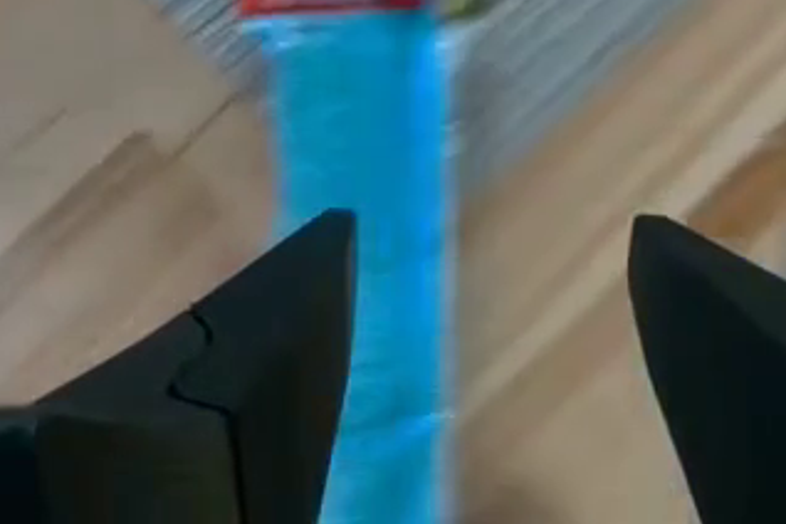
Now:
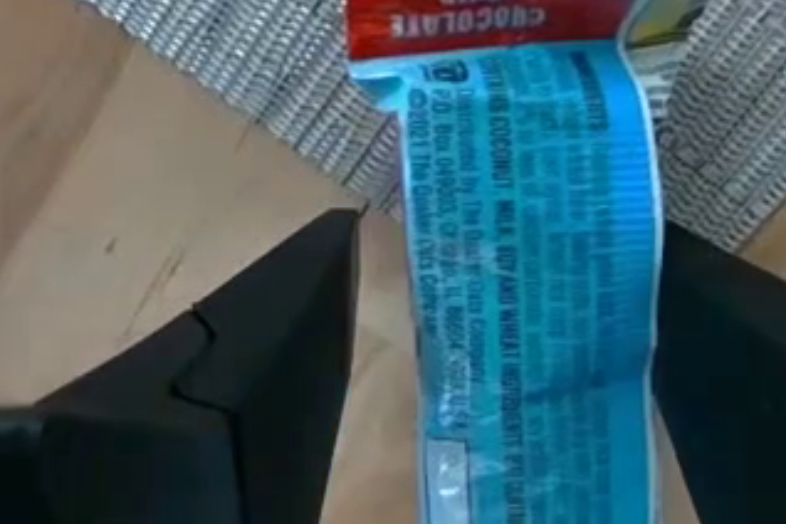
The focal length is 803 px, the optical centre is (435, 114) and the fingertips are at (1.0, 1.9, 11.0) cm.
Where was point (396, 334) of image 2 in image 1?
[238, 204]
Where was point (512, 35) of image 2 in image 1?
[355, 5]
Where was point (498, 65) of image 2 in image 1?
[344, 26]
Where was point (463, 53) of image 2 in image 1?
[321, 15]
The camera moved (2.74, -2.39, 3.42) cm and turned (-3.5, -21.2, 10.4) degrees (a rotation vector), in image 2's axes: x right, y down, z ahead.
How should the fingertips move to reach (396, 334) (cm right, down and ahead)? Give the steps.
Match in image 1: (238, 204)
Lens distortion: small
Without the rotation = (238, 204) rotated by (3.5, 21.2, -10.4) degrees = (553, 160)
Shift in y = 160 - 334 = -174 px
Pixels from centre = 160 - 114 = 46 px
Depth = (focal length * move down - pixels from centre * move ahead) / shift = (803 * (-2.39) - 46 * 3.42) / (-174) = (-1919.17 - 157.32) / (-174) = -2076.49 / (-174) = 11.9 cm
Right of the camera = (x - centre x) * depth / focal length = (396 - 435) * 11.9 / 803 = -0.6 cm
Down from the camera = (y - centre y) * depth / focal length = (334 - 114) * 11.9 / 803 = 3.3 cm
From the fingertips = (right, down, depth) - fingertips = (-0.6, 3.3, 11.9) - (1.0, 1.9, 11.0) = (-1.6, 1.4, 0.9) cm
Between the fingers? maybe
